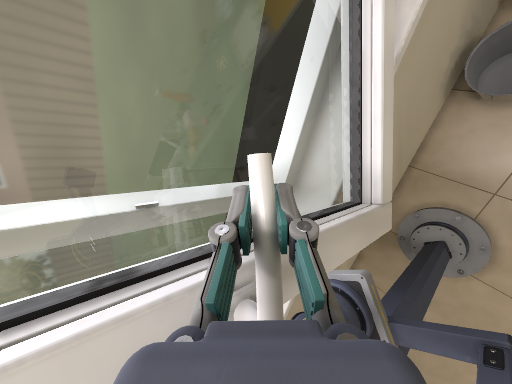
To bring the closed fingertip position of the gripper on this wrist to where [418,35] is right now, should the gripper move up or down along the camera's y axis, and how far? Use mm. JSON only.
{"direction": "up", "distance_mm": 441}

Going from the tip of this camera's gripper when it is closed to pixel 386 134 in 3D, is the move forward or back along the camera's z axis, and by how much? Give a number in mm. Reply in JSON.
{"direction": "forward", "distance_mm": 240}

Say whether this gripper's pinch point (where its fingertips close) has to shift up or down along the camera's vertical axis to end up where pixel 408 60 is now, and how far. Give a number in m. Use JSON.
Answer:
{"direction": "up", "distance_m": 0.392}

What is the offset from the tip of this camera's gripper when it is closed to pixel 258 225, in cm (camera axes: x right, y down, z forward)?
(-0.4, 0.8, -1.7)

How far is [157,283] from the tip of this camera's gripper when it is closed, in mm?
97

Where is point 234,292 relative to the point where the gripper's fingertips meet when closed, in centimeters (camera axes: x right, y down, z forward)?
(-2.2, 6.9, 2.5)

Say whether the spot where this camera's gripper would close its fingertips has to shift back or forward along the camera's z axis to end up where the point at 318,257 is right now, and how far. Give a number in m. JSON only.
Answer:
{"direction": "back", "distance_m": 0.042}

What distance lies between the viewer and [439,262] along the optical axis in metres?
0.81

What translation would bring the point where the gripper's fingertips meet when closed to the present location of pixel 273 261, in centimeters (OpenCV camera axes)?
(0.5, 2.9, -1.6)

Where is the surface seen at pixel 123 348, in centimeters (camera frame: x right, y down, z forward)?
(-7.7, 9.1, 11.5)

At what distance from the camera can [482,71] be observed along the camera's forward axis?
2.879 feet

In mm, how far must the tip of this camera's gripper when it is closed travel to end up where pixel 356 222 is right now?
232

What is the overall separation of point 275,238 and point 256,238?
0.038 feet

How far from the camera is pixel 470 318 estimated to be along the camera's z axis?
100.8 cm

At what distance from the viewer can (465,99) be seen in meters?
0.94

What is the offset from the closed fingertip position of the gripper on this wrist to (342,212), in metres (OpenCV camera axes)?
(0.143, 0.023, 0.205)

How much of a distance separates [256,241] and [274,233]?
1.2 cm

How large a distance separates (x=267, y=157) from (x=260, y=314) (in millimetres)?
98

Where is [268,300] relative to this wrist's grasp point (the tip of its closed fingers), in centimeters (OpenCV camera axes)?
(0.3, 5.4, -1.4)

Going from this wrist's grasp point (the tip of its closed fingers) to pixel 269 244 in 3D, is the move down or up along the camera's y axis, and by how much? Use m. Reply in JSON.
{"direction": "down", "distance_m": 0.019}
